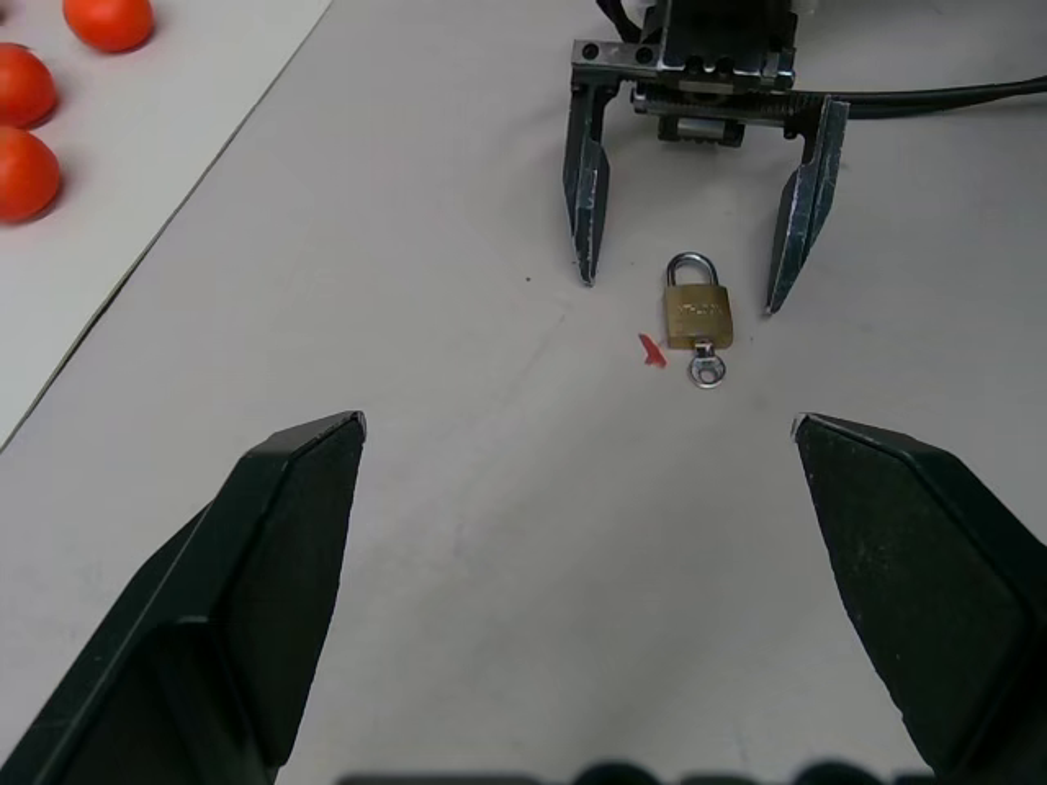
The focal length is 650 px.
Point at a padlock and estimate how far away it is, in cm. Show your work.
Position in the image: (696, 306)
Edge pixels: (666, 303), (729, 299)
Size in the image = sqrt((729 - 666)^2 + (303 - 299)^2) = 63 px
Real size ≈ 2.2 cm
Depth = focal length * real size / size in the image = 650 * 2.2 / 63 = 22.7 cm
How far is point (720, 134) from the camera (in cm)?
24.1
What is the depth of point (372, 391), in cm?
22.8
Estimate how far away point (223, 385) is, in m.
0.235
